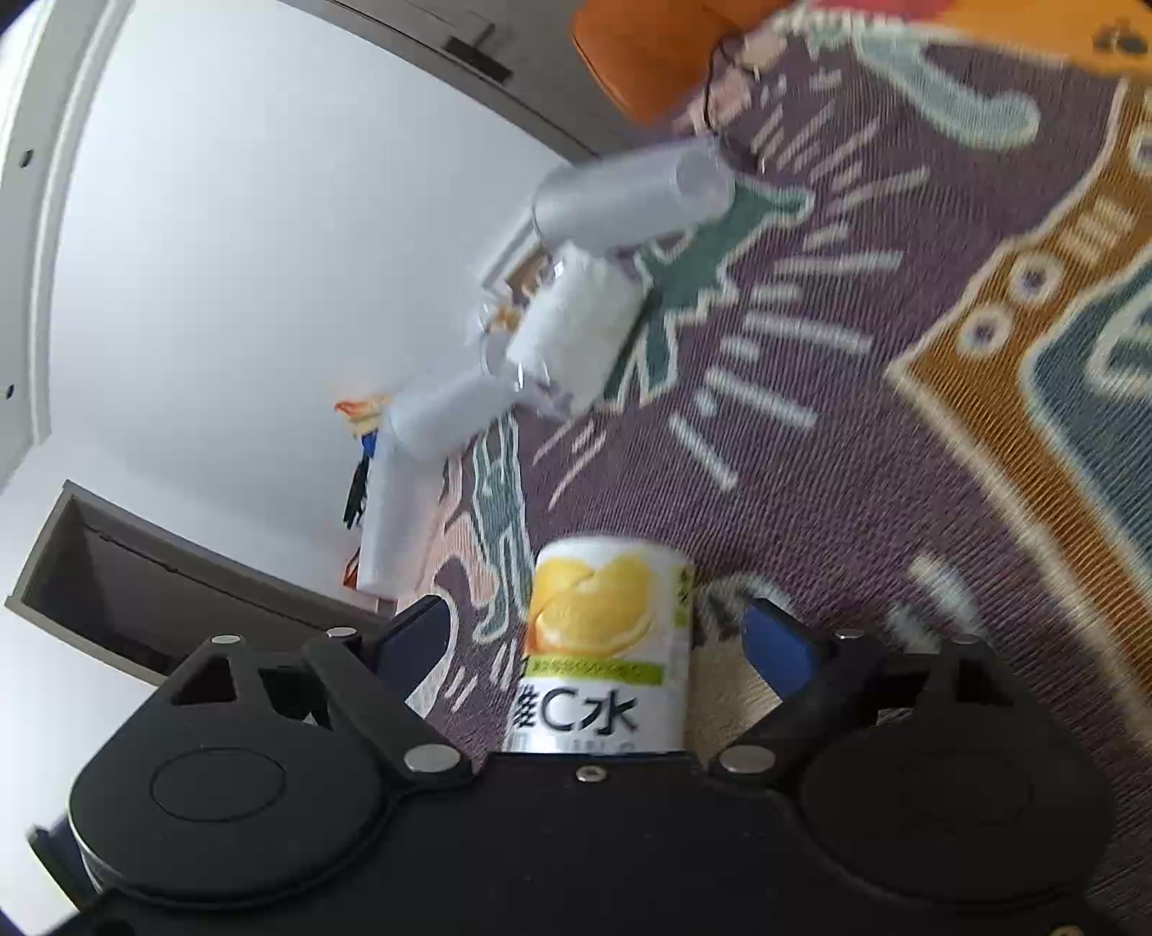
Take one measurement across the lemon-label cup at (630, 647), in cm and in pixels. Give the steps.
Physical size ~ 5.5 cm
Endpoints: (524, 641), (688, 651)
Size in the image = sqrt((688 - 524)**2 + (651 - 641)**2) = 164 px
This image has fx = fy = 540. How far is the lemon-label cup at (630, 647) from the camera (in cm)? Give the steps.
Depth = focal length * physical size / size in the image = 540 * 5.5 / 164 = 18.1 cm
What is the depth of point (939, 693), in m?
0.064
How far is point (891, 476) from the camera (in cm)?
15.5
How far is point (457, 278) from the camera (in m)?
1.682
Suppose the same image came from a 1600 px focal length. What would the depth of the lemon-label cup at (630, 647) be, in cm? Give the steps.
Depth = focal length * physical size / size in the image = 1600 * 5.5 / 164 = 53.7 cm
